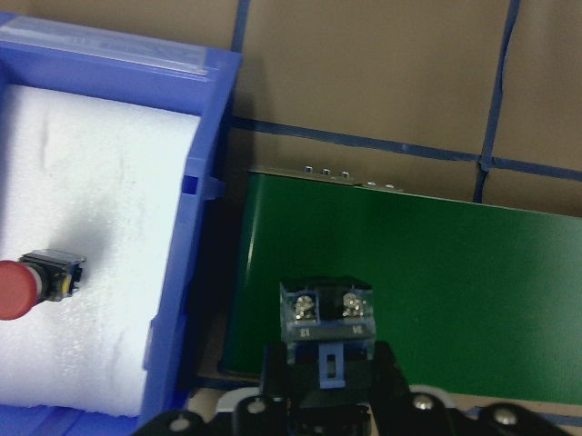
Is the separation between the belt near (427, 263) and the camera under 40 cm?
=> yes
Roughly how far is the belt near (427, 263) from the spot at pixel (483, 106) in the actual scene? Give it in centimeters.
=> roughly 17.2 cm
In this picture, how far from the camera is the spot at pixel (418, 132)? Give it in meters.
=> roughly 0.389 m
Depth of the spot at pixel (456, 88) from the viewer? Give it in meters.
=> roughly 0.389 m
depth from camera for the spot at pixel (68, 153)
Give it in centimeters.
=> roughly 33.9 cm
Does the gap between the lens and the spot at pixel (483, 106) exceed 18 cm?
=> yes
